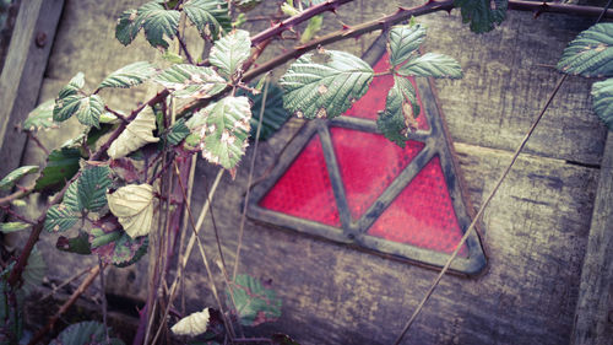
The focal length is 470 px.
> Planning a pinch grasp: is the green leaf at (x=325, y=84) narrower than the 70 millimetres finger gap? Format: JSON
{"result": true}
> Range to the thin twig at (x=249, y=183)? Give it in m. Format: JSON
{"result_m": 0.328}
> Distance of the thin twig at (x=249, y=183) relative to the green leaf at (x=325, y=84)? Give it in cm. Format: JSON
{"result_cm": 10.8}
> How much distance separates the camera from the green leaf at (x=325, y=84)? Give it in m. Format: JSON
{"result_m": 0.250}
